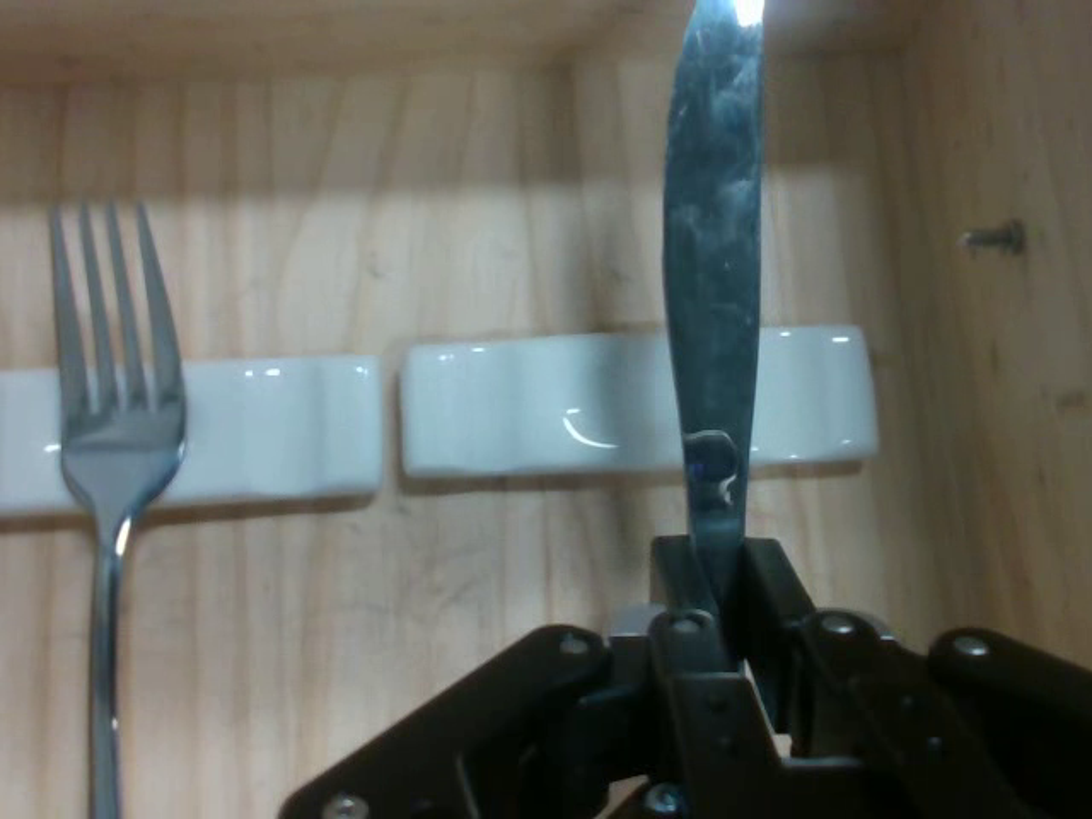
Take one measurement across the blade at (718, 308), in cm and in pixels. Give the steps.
Actual span ≈ 1.5 cm
Opposite edges: (668, 308), (758, 309)
Span in pixels = √((758 − 668)² + (309 − 308)²) = 90 px
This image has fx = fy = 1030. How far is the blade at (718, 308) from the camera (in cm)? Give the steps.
Depth = focal length × actual span / span in pixels = 1030 × 1.5 / 90 = 17.2 cm
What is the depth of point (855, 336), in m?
0.252
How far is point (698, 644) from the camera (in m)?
0.136
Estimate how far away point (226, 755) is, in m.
0.235
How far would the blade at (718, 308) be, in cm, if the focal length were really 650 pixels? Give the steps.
Depth = focal length × actual span / span in pixels = 650 × 1.5 / 90 = 10.8 cm
